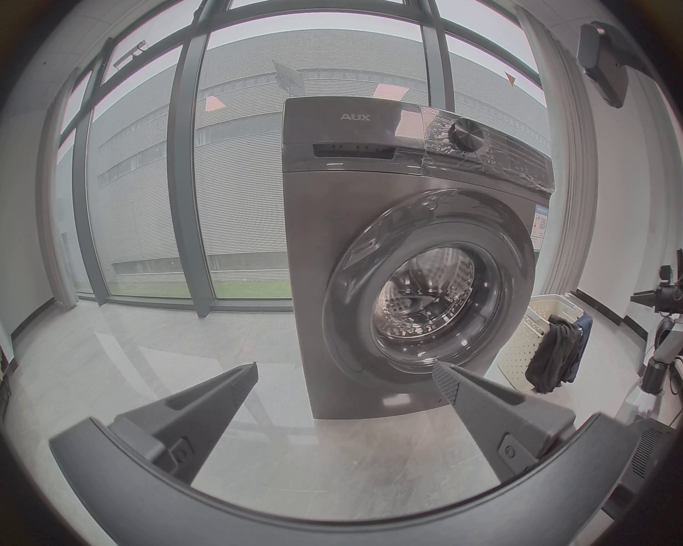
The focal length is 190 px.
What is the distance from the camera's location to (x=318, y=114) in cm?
21.4

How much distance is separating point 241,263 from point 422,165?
1131 mm

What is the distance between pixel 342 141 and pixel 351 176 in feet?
0.169

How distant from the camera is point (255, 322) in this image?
1.022 metres

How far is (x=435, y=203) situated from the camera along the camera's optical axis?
0.858 ft

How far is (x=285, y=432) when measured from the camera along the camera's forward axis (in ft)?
1.557

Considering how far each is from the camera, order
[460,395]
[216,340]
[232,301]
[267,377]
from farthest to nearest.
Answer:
[232,301] → [216,340] → [267,377] → [460,395]

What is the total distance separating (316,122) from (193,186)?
43.63 inches

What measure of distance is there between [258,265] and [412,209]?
3.426 feet

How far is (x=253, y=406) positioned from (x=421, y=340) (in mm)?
627

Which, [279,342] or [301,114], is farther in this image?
[279,342]

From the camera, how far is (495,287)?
1.115 ft

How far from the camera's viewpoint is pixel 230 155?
0.831m

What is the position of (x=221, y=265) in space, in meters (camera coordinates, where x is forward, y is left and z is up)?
(1.076, 0.773, 0.051)

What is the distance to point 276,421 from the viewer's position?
50.7cm

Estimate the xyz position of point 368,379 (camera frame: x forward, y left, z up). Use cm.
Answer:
(38.4, -6.1, -24.3)

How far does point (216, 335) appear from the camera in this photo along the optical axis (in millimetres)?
890

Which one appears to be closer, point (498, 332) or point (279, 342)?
point (498, 332)

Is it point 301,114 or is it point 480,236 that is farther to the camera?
point 480,236

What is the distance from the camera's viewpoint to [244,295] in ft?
3.837

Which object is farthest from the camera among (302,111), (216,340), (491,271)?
(216,340)

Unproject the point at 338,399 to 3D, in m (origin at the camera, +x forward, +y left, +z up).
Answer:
(0.462, 0.006, -0.357)

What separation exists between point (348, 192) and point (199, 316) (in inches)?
51.02
